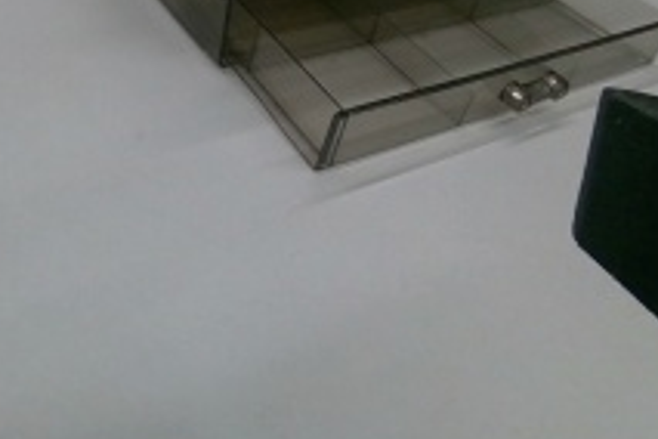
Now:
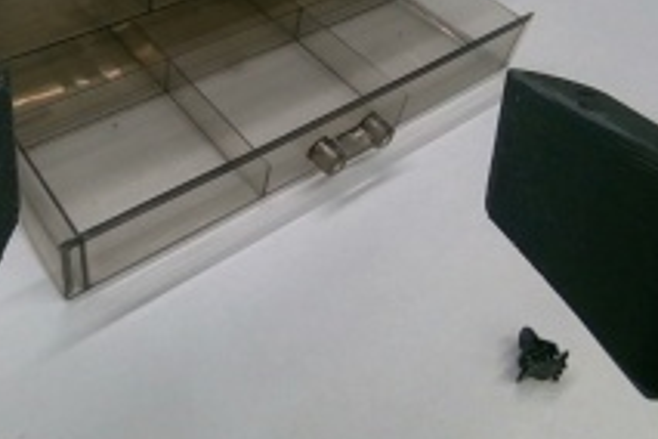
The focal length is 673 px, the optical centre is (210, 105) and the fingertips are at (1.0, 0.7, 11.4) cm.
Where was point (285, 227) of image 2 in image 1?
[480, 148]
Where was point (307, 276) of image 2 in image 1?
[502, 182]
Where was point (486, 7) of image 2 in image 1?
[638, 11]
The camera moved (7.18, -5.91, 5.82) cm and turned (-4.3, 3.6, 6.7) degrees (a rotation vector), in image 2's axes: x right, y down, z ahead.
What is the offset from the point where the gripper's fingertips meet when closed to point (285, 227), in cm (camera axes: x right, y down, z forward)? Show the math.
Match in image 1: (480, 148)
Lens distortion: small
With the camera's turn undone = (480, 148) rotated by (4.3, -3.6, -6.7) degrees = (432, 69)
Shift in y = 69 - 227 = -158 px
Pixels from centre = 69 - 105 = -36 px
Depth = (focal length * move down - pixels from centre * move ahead) / shift = (673 * (-5.91) - (-36) * 5.82) / (-158) = (-3977.43 - (-209.52)) / (-158) = -3767.91 / (-158) = 23.8 cm
Right of the camera = (x - centre x) * depth / focal length = (285 - 210) * 23.8 / 673 = 2.7 cm
Down from the camera = (y - centre y) * depth / focal length = (227 - 105) * 23.8 / 673 = 4.3 cm
Offset = (right, down, depth) - fingertips = (2.7, 4.3, 23.8) - (1.0, 0.7, 11.4) = (1.7, 3.6, 12.4) cm
If I closed now, would that point be between the fingertips? no
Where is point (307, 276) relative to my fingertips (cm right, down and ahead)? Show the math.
Match in image 1: (502, 182)
Lens distortion: small
With the camera's turn undone = (502, 182) rotated by (4.3, -3.6, -6.7) degrees = (456, 99)
Shift in y = 99 - 276 = -177 px
Pixels from centre = 99 - 105 = -6 px
Depth = (focal length * move down - pixels from centre * move ahead) / shift = (673 * (-5.91) - (-6) * 5.82) / (-177) = (-3977.43 - (-34.92)) / (-177) = -3942.51 / (-177) = 22.3 cm
Right of the camera = (x - centre x) * depth / focal length = (307 - 210) * 22.3 / 673 = 3.2 cm
Down from the camera = (y - centre y) * depth / focal length = (276 - 105) * 22.3 / 673 = 5.7 cm
Offset = (right, down, depth) - fingertips = (3.2, 5.7, 22.3) - (1.0, 0.7, 11.4) = (2.2, 5.0, 10.9) cm
If I closed now, would that point be between the fingertips? no
